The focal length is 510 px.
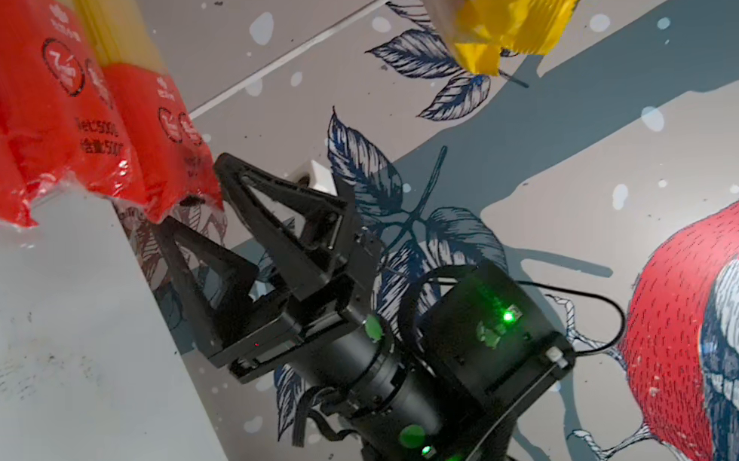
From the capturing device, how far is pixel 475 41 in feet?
0.84

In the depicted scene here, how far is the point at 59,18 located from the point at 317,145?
415mm

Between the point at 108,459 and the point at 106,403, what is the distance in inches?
1.70

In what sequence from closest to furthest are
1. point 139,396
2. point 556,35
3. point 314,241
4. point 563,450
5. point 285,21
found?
point 556,35 < point 314,241 < point 139,396 < point 285,21 < point 563,450

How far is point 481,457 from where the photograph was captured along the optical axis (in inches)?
11.98

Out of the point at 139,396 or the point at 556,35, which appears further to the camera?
the point at 139,396

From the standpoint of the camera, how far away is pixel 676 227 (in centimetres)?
58.8

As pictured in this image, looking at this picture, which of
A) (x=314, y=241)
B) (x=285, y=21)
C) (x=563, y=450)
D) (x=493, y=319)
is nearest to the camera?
(x=314, y=241)

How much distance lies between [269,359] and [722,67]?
52.6cm

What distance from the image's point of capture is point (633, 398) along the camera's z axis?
609 millimetres

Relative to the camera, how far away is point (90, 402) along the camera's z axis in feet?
1.22

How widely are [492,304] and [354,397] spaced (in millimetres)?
92

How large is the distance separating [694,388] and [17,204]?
0.65m

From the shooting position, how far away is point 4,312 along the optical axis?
1.059 feet

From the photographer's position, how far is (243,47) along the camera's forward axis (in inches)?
22.98

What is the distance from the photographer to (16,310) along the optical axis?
33.5cm

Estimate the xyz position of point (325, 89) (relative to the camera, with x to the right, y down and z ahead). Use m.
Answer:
(-0.055, -0.152, 0.584)

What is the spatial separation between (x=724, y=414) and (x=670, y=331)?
95 mm

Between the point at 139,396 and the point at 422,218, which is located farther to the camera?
the point at 422,218

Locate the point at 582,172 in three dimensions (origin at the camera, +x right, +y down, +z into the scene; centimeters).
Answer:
(21.0, -5.6, 58.3)

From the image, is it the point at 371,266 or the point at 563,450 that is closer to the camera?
the point at 371,266

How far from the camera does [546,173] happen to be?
584 millimetres

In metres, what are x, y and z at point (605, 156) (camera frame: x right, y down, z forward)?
(0.230, -0.071, 0.581)
